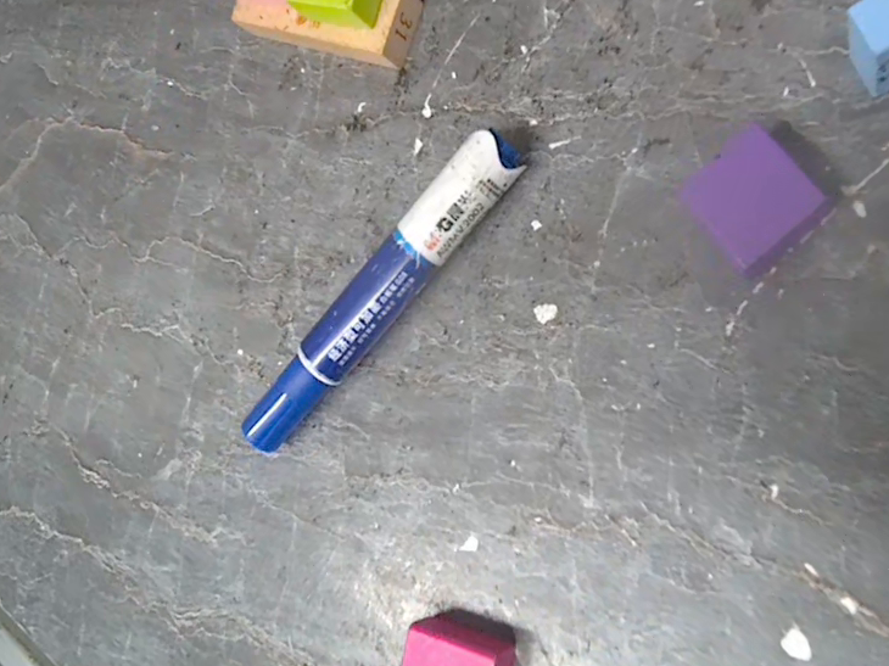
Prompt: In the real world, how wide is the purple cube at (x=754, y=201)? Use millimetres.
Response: 29

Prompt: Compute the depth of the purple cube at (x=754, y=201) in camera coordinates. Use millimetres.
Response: 225

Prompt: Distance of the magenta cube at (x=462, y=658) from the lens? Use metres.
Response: 0.235

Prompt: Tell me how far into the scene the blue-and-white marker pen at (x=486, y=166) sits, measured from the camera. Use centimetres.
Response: 25.6

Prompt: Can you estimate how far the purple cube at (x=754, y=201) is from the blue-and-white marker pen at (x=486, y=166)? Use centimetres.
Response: 8.3

